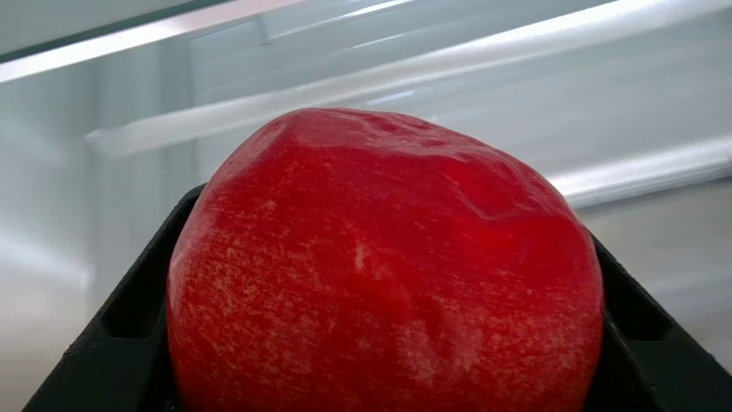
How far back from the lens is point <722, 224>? Approximately 12.9 inches.
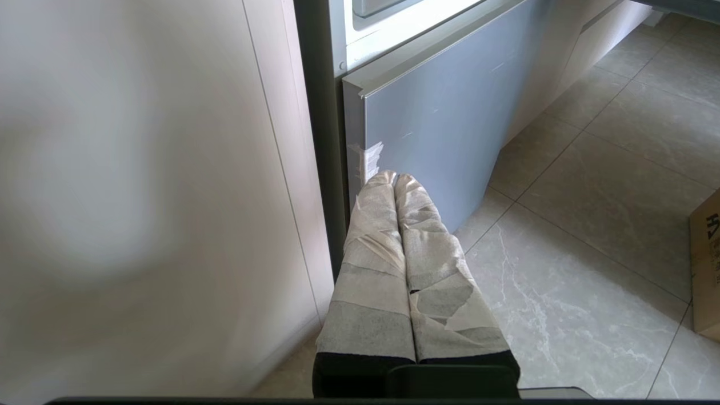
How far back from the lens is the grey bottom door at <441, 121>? Approximately 28.9 inches.
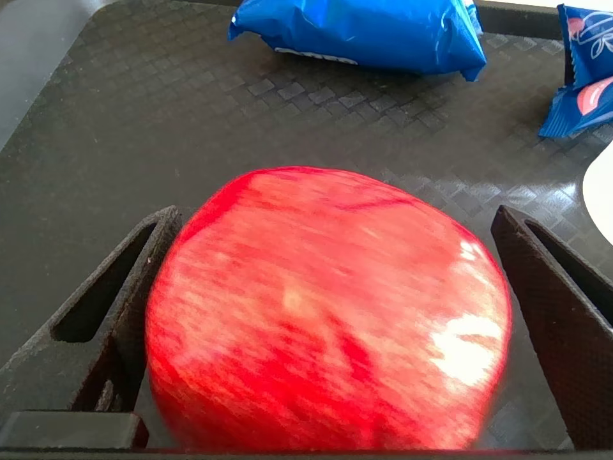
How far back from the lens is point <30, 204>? Approximately 7.0 inches.
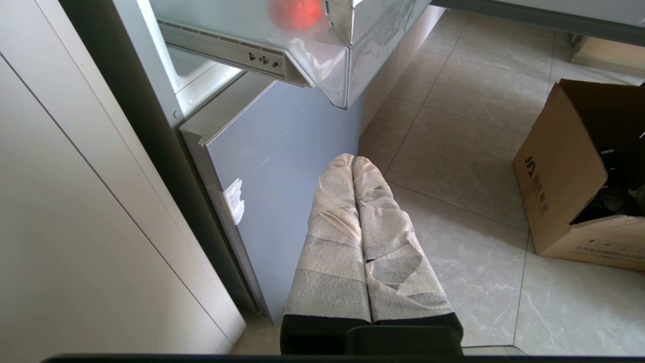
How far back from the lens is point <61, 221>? Approximately 14.9 inches.
